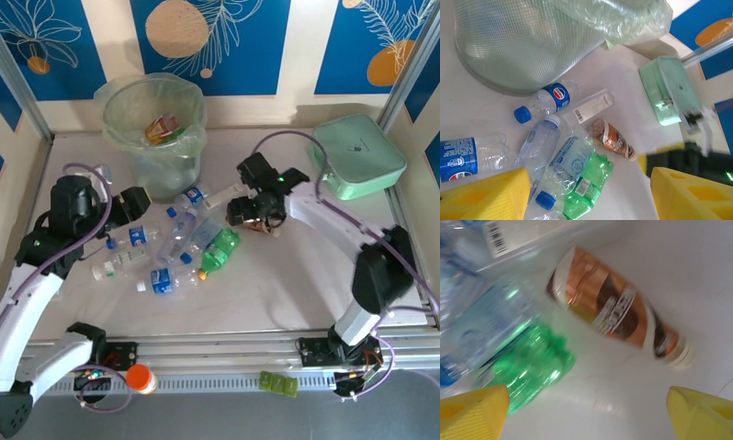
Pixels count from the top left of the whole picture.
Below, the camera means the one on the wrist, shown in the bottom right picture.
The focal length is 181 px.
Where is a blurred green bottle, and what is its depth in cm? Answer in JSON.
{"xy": [534, 366], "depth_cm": 17.5}
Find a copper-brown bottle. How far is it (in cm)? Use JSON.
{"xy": [614, 314], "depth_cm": 15.8}
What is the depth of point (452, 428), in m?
0.057
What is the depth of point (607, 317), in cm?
16.0
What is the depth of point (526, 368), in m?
0.176
